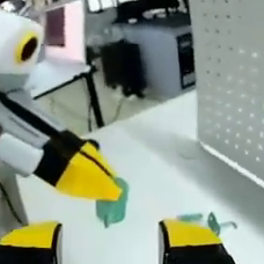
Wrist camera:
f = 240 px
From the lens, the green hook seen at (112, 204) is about 19 cm away.
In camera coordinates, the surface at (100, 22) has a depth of 478 cm.
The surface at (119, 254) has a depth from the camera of 34 cm.
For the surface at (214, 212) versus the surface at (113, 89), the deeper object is the surface at (113, 89).
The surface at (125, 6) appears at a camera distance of 264 cm.
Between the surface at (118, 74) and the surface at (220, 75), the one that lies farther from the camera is the surface at (118, 74).
